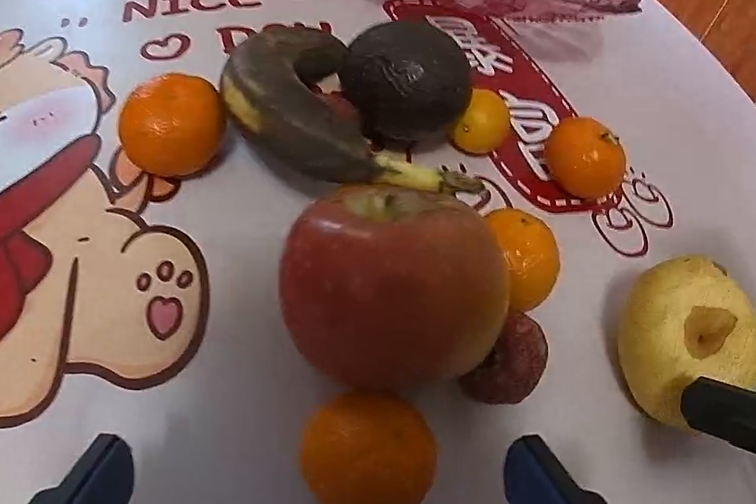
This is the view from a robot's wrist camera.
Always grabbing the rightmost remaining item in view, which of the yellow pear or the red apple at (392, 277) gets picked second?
The red apple.
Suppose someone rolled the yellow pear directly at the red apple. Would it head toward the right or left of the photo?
Left.
